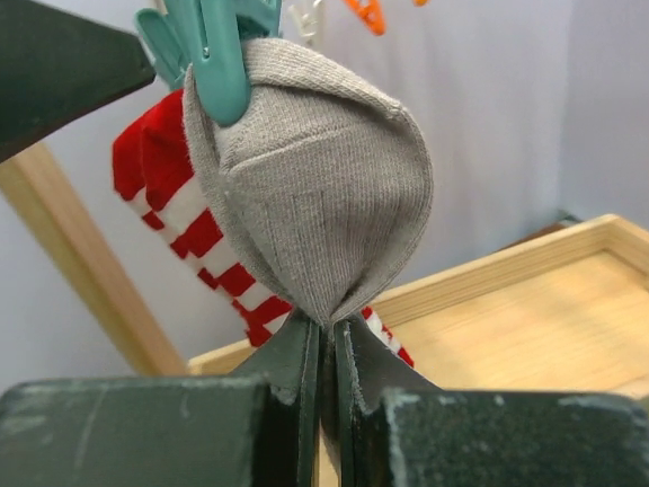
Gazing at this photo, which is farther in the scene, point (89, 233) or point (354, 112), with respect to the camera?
point (89, 233)

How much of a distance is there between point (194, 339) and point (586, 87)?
0.610 meters

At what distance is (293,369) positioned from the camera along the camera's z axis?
3.27 inches

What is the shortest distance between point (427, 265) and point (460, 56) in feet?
0.952

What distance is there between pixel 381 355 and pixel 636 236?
566 mm

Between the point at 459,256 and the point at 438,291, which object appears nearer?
the point at 438,291

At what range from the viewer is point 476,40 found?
1.764ft

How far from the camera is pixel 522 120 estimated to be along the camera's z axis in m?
0.612

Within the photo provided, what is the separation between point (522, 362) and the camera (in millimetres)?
467

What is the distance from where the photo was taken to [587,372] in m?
0.439

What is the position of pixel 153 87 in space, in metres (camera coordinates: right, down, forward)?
(-0.163, -0.149, 0.426)

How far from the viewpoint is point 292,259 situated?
10.4cm

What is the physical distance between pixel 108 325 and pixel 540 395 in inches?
12.41

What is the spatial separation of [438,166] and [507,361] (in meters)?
0.269

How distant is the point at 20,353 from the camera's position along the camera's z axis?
48.8 centimetres

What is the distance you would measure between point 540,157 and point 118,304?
60.2 cm

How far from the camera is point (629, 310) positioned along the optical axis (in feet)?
1.611

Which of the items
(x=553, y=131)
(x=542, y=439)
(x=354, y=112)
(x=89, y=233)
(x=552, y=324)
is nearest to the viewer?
(x=542, y=439)

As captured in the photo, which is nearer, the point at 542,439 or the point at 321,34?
the point at 542,439

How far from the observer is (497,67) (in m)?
0.564

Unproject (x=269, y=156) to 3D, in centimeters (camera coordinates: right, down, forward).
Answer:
(-1.2, -1.9, 9.8)

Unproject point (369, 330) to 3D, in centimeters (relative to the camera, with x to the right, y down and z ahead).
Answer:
(1.1, 2.1, 10.8)

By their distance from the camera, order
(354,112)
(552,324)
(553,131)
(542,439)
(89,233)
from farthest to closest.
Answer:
(553,131) > (552,324) > (89,233) > (354,112) > (542,439)
